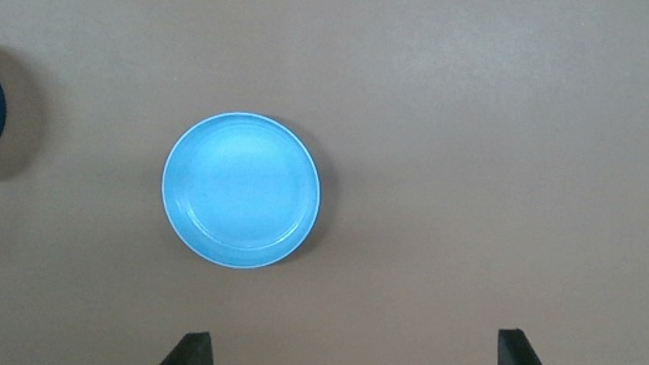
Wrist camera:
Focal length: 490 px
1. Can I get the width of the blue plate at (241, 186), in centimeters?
19.6 centimetres
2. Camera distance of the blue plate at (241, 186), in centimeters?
62.0 centimetres
